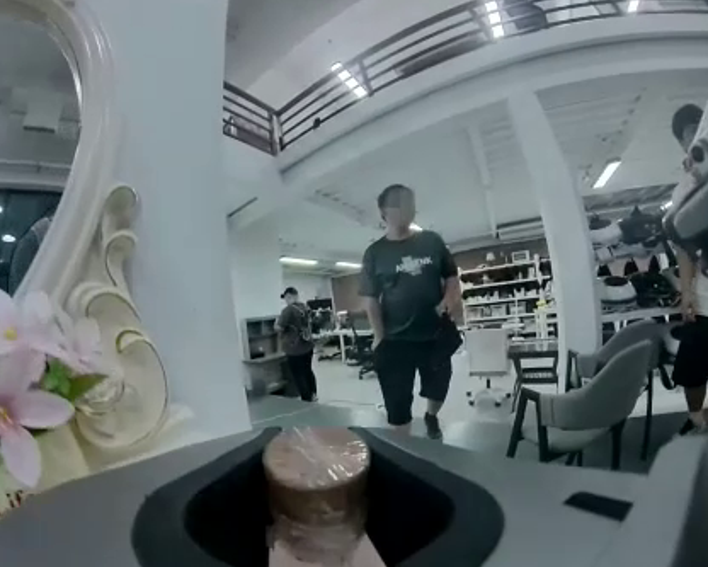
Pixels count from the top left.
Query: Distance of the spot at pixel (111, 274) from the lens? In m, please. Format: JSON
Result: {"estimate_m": 0.209}
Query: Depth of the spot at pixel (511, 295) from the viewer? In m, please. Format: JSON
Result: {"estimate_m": 5.455}
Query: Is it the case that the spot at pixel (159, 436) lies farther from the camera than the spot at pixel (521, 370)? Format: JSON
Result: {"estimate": false}
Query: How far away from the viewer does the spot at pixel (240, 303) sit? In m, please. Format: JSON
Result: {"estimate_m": 3.333}
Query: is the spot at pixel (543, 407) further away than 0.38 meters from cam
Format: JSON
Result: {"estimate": true}
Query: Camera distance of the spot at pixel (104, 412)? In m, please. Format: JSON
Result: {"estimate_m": 0.164}
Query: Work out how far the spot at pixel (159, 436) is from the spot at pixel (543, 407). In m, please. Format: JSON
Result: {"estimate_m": 1.071}
